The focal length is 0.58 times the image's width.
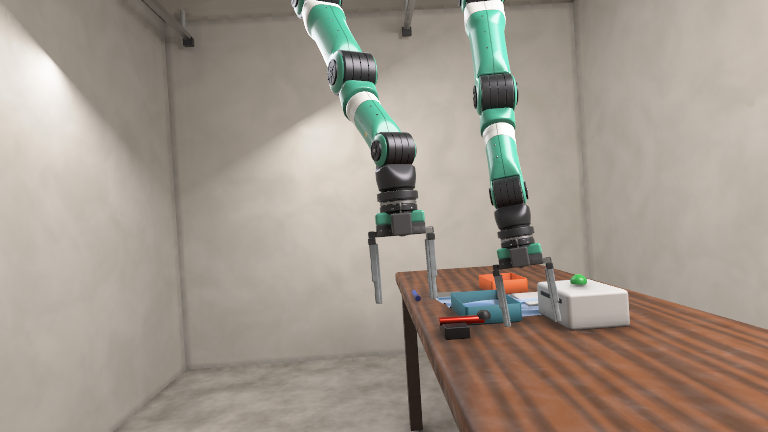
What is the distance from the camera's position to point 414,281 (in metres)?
1.991

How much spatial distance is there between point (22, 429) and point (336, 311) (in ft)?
6.360

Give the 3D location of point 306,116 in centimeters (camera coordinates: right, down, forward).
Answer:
(-58.4, -74.9, 338.5)

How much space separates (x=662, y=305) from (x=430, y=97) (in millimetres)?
2480

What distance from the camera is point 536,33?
344.7 cm

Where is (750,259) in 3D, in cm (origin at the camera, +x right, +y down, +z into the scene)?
(161.9, 19.2, 198.6)

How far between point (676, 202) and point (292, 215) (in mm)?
2464

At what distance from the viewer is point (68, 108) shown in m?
2.197

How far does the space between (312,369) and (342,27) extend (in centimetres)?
271.7

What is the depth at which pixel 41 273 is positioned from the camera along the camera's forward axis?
76.72 inches

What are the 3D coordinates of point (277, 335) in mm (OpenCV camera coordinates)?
(-801, 898, 3380)

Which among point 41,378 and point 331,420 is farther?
point 331,420

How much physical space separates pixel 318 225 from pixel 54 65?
183.0 centimetres

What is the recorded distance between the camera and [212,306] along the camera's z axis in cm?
336.2

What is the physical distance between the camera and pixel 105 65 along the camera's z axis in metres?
2.542

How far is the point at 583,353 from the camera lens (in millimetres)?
906

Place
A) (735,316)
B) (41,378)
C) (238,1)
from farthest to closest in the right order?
(238,1)
(735,316)
(41,378)

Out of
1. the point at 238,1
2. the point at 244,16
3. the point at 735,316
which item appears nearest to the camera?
the point at 735,316

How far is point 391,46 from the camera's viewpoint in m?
3.407

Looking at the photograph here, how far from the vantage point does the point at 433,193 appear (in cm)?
342.0

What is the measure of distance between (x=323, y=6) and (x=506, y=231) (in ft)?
2.052

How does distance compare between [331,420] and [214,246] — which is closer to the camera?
[331,420]
